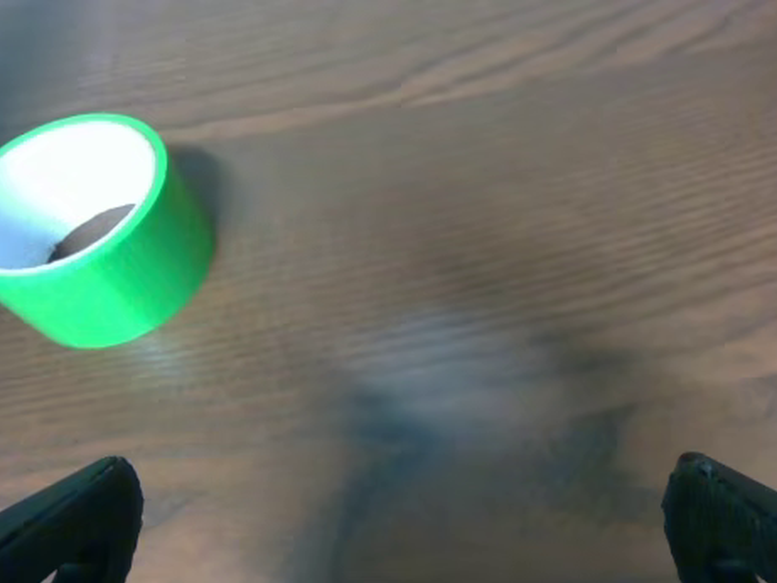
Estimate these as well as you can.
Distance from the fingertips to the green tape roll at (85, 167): 23 cm.
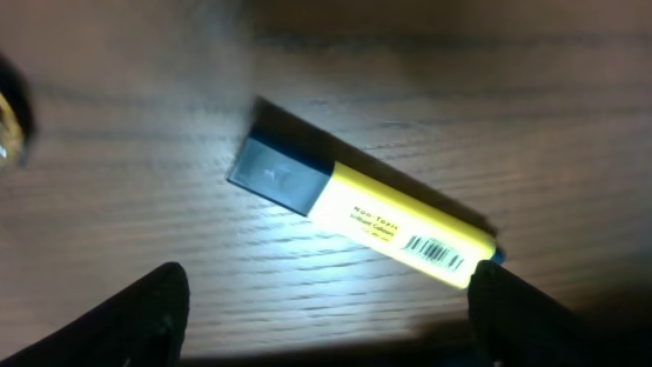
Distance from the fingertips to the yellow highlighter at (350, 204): 5 cm.
